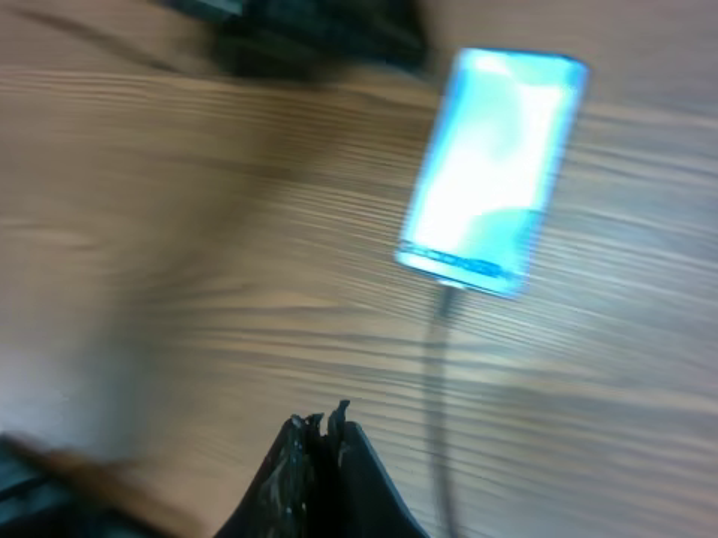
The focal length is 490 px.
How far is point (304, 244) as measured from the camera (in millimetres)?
366

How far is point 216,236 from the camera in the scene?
0.39m

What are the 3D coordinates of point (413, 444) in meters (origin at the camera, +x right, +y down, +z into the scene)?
(0.035, 0.114, 0.318)

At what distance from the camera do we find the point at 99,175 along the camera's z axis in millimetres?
451

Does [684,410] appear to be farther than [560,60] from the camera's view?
No

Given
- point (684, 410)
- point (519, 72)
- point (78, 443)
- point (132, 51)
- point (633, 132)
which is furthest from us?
point (132, 51)

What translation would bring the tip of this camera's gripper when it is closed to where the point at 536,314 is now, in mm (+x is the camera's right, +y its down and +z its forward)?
(114, -6, 211)

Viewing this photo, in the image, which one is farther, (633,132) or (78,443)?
(78,443)

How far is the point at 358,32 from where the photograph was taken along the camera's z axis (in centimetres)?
22.6

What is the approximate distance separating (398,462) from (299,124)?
260mm

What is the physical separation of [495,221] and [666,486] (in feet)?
0.57

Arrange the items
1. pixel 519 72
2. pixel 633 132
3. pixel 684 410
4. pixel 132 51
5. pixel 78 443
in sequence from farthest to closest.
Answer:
pixel 132 51, pixel 78 443, pixel 519 72, pixel 633 132, pixel 684 410

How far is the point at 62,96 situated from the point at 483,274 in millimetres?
465

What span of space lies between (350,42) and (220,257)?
21.9 centimetres

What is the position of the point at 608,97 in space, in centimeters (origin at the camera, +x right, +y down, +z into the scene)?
(15.5, -10.7, 30.9)

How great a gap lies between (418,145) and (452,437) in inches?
7.81

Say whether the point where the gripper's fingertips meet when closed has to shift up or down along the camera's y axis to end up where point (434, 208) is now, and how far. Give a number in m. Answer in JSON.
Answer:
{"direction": "up", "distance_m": 0.075}

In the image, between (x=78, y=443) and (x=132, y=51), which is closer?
(x=78, y=443)

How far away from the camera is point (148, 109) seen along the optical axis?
44.1 centimetres

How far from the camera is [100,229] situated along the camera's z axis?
440 mm

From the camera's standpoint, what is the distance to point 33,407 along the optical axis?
1.439 ft

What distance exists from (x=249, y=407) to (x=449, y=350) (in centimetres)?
15.6

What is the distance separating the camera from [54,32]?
0.51 meters

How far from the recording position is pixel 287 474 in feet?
0.23

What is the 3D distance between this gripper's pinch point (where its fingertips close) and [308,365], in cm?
26.0

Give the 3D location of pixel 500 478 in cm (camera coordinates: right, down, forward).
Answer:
(8.5, 12.8, 29.9)

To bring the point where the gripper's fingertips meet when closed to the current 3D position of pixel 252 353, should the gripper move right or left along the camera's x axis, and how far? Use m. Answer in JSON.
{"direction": "left", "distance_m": 0.077}
